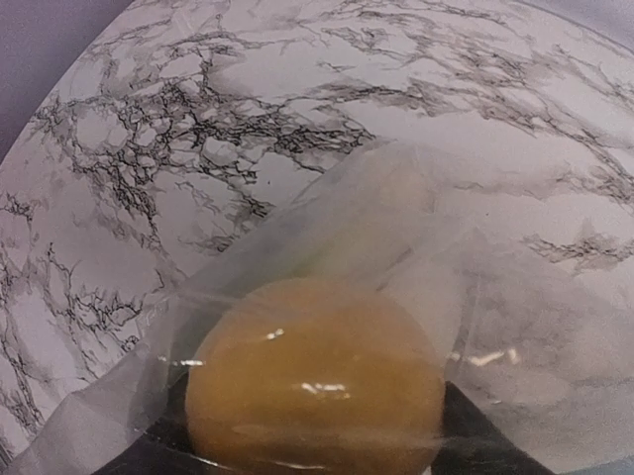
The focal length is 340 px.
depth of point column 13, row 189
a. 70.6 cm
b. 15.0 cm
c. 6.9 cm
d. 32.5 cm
d
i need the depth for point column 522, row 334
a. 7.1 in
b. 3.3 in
a
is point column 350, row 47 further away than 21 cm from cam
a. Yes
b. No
a
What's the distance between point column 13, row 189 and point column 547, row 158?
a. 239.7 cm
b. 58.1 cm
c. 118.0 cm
b
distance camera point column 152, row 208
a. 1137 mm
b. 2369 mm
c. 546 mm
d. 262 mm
d
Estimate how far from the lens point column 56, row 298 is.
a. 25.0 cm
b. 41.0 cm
a
